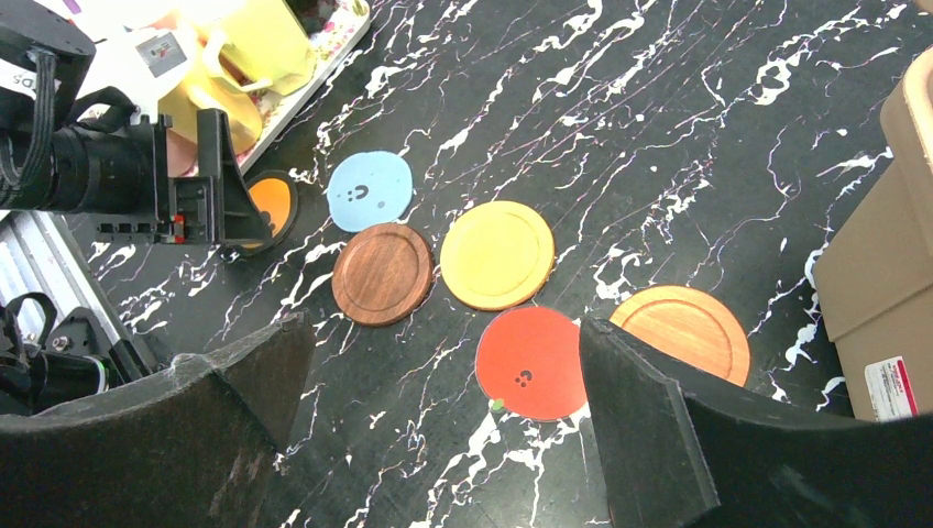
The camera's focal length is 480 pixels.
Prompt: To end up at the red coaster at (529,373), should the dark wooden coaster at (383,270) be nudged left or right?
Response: right

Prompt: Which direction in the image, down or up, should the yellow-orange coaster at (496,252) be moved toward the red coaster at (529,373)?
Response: down

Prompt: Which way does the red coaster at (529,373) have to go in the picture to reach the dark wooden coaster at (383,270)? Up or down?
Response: up

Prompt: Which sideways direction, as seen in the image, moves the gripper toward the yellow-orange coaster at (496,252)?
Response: right

